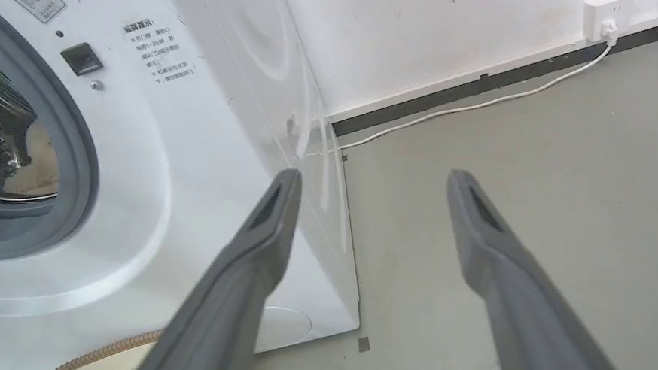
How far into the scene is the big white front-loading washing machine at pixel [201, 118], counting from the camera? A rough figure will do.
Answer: ~31cm
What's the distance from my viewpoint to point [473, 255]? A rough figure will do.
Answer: ~8cm
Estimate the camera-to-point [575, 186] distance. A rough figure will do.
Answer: ~62cm
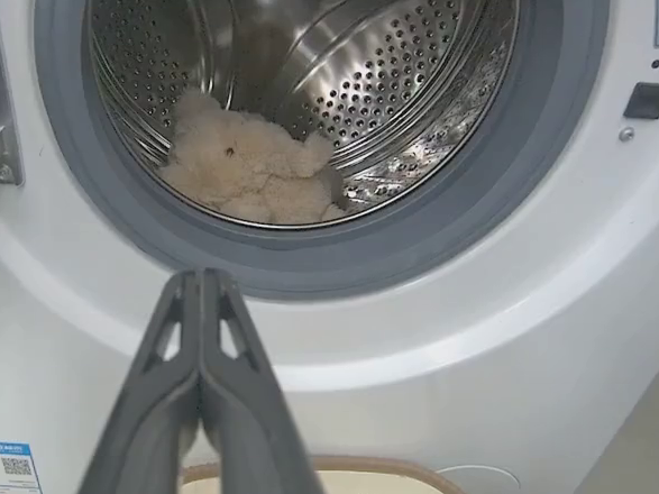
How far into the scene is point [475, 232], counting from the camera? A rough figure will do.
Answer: ~41cm
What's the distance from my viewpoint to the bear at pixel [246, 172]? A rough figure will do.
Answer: ~55cm
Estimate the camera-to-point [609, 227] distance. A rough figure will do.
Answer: ~42cm
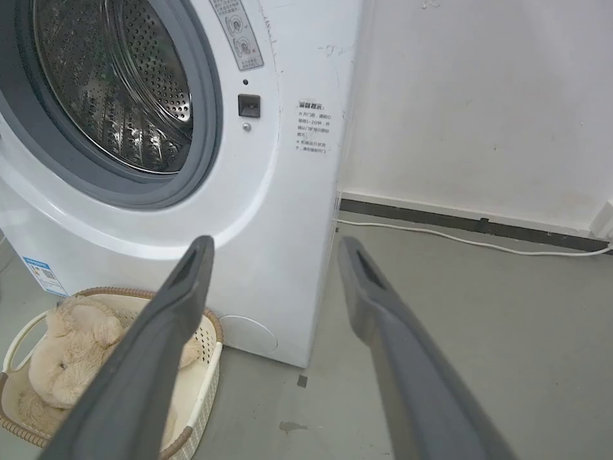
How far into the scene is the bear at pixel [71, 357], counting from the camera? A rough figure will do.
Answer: ~41cm
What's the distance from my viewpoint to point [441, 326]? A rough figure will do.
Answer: ~70cm
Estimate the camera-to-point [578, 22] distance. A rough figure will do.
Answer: ~63cm
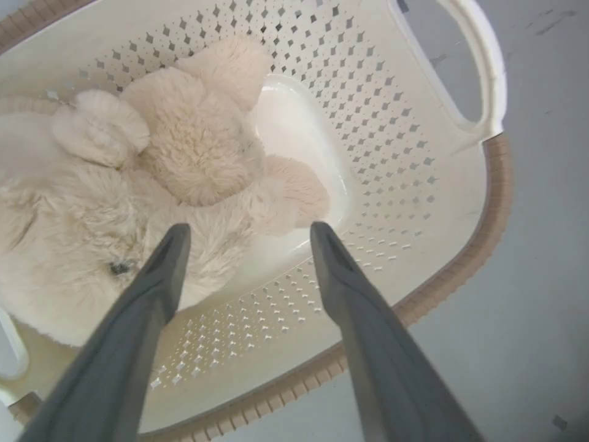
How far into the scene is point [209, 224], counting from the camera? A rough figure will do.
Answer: ~16cm
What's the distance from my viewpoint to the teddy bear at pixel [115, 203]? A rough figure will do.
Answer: ~14cm
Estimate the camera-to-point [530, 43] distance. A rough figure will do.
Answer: ~37cm
